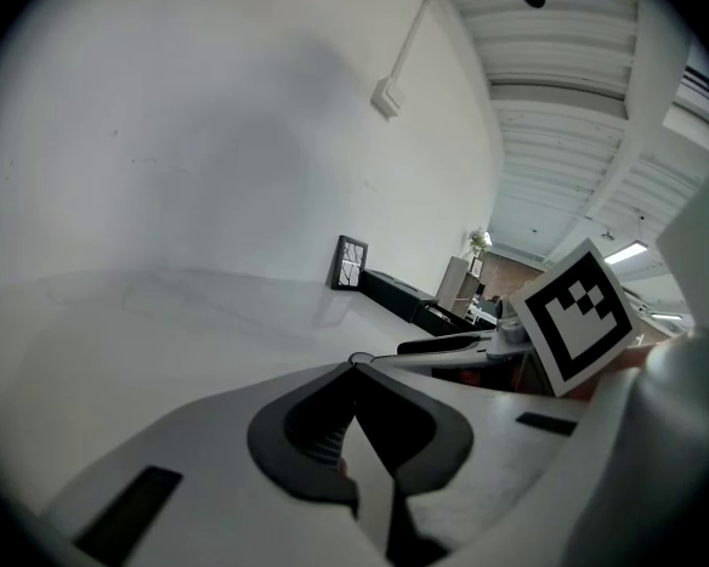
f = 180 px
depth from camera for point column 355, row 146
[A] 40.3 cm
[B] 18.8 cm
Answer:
A
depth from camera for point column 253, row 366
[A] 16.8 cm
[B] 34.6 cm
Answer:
A
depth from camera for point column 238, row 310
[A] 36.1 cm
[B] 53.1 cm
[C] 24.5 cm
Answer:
C
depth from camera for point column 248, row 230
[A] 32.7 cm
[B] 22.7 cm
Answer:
A
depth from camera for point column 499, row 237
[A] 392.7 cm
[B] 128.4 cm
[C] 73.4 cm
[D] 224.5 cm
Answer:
A
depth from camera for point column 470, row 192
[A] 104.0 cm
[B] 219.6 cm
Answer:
A
